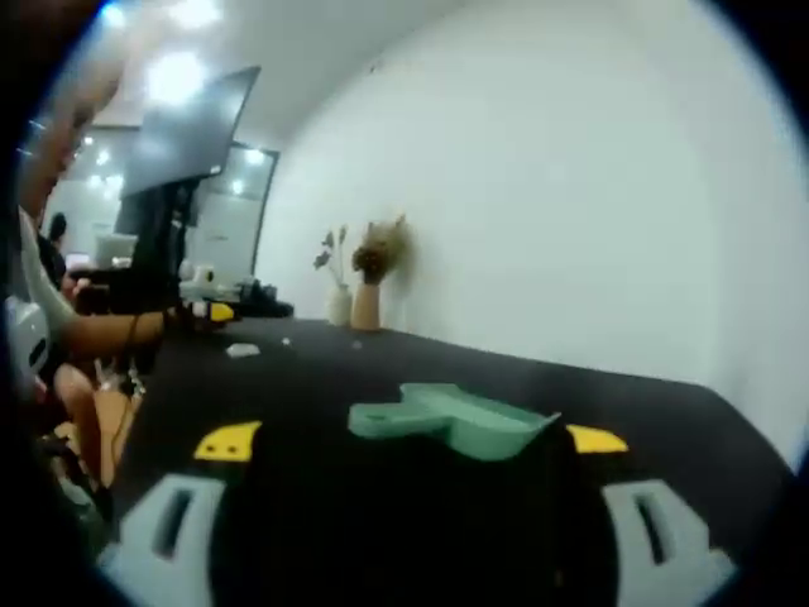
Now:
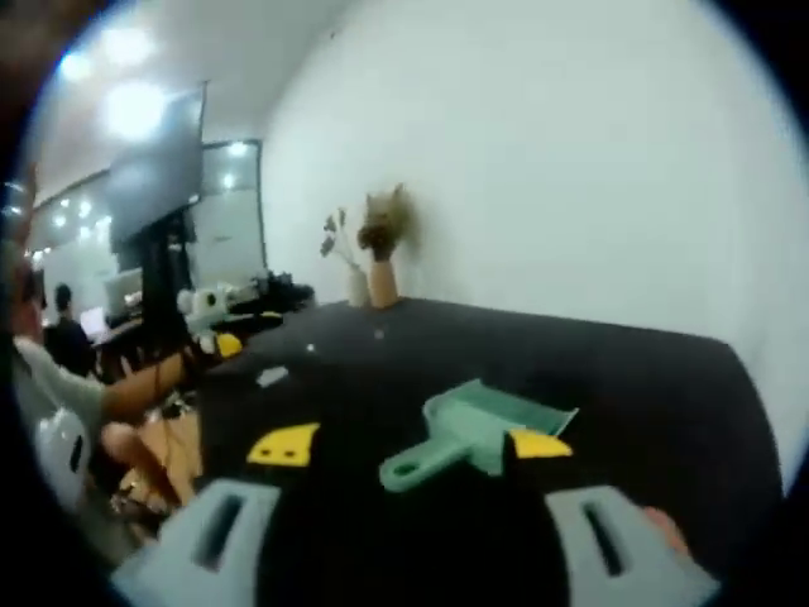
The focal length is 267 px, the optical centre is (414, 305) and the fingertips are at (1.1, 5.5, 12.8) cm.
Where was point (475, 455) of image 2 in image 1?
[455, 427]
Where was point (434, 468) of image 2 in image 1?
[407, 426]
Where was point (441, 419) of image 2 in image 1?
[416, 397]
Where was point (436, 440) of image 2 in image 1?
[410, 407]
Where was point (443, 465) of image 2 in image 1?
[417, 428]
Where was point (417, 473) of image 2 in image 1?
[390, 424]
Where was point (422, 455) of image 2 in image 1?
[397, 413]
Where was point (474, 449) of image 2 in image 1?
[454, 421]
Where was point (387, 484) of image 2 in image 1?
[357, 429]
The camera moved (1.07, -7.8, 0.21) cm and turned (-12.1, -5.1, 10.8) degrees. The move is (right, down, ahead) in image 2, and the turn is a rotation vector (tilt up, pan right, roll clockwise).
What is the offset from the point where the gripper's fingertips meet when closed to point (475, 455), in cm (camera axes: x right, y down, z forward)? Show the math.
Match in image 1: (455, 427)
Lens distortion: too large to triangulate
Depth ≈ 19.7 cm
Right of the camera ≈ 5.2 cm
Down from the camera ≈ 12.8 cm
From the fingertips = (right, down, depth) − fingertips = (5.2, 12.8, 19.7) − (1.1, 5.5, 12.8) = (4.1, 7.3, 6.9) cm
If I closed now, would that point be between the fingertips? no
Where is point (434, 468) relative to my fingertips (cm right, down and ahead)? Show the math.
Match in image 1: (407, 426)
Lens distortion: too large to triangulate
Depth ≈ 17.2 cm
Right of the camera ≈ 1.4 cm
Down from the camera ≈ 12.2 cm
From the fingertips = (right, down, depth) − fingertips = (1.4, 12.2, 17.2) − (1.1, 5.5, 12.8) = (0.3, 6.7, 4.4) cm
If I closed now, would that point be between the fingertips? no
